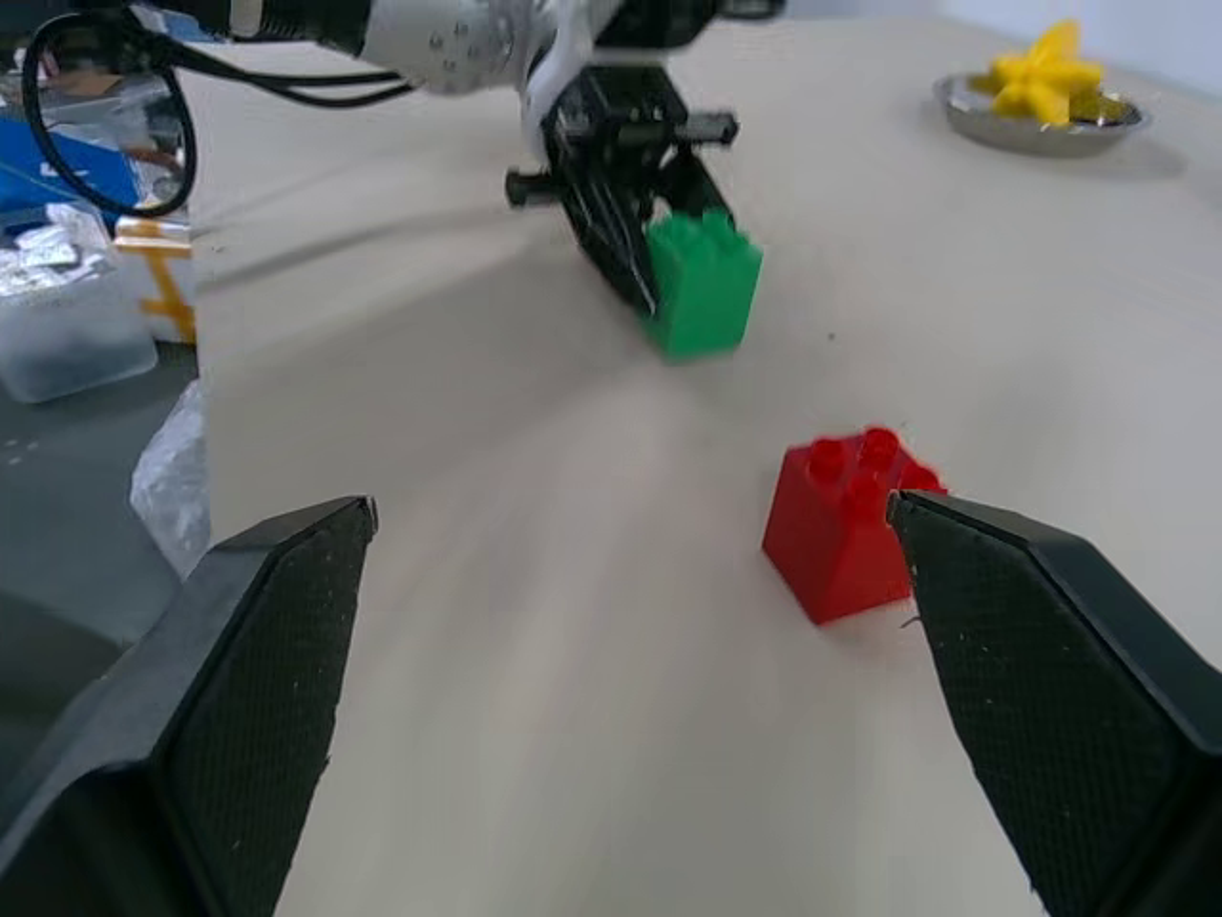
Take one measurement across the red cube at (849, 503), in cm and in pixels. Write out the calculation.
Physical span ≈ 4.6 cm
Endpoints: (828, 438), (881, 601)
Span in the image = sqrt((881 - 828)^2 + (601 - 438)^2) = 171 px
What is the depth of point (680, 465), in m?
0.247
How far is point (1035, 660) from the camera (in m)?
0.071
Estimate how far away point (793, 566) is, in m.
0.204
